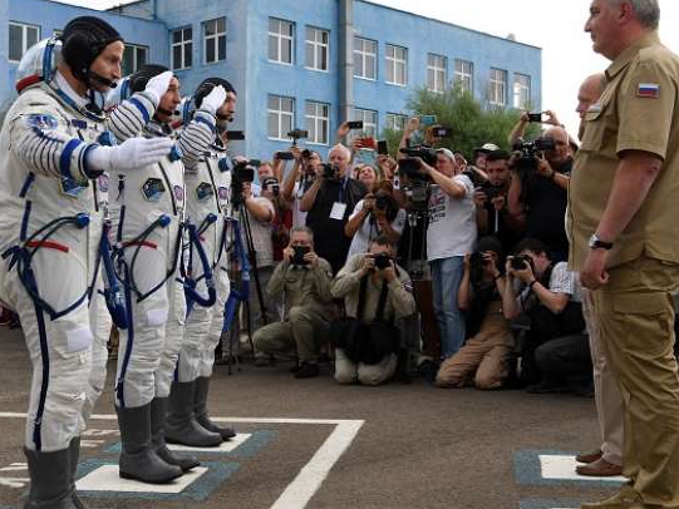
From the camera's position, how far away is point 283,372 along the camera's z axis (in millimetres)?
9793

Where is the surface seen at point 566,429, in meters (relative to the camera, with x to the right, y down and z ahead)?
(1.55, 1.20, 6.86)

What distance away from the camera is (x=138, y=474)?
5187 millimetres

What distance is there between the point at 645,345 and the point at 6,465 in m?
3.56

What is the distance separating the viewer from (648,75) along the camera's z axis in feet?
13.7

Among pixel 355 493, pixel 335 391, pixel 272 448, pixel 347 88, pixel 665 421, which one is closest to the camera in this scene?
pixel 665 421

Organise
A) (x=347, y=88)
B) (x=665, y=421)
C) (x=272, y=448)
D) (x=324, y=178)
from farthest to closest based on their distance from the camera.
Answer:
(x=347, y=88), (x=324, y=178), (x=272, y=448), (x=665, y=421)

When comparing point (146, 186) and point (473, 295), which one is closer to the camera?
point (146, 186)

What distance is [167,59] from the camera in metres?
44.3

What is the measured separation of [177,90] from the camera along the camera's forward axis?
5565mm

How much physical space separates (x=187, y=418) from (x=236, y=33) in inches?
1402

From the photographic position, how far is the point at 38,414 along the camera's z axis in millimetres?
4229

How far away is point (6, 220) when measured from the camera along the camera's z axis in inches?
167

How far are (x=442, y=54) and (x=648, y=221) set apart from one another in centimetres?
4566

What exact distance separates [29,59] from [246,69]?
36.2 metres

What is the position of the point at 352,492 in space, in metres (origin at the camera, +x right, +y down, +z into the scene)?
(0.06, 1.21, 5.07)

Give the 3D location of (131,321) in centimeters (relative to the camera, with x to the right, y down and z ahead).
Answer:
(-111, 36, 527)

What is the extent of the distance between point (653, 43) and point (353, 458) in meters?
2.88

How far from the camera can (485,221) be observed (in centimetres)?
948

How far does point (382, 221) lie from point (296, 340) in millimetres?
1438

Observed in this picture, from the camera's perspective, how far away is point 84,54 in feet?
14.0

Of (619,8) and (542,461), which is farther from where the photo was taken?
(542,461)

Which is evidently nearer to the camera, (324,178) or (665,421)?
(665,421)
